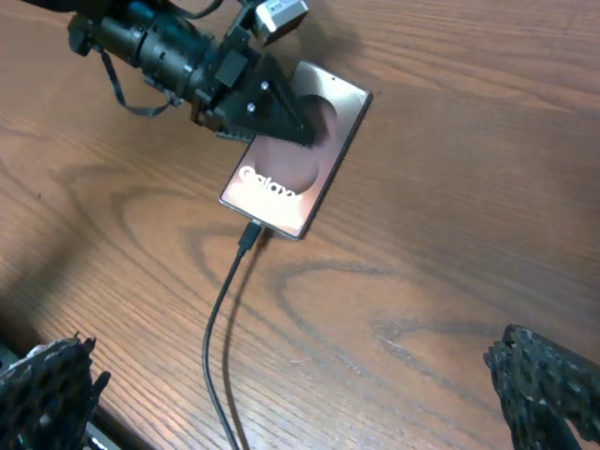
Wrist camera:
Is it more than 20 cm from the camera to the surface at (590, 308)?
yes
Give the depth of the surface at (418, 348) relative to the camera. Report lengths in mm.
The surface at (418, 348) sits about 287 mm away.
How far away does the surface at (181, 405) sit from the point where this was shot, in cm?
Approximately 31.2 cm.
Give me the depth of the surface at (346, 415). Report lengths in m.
The depth is 0.280 m.
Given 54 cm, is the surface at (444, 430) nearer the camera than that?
yes
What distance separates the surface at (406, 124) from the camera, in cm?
Its depth is about 36.7 cm.
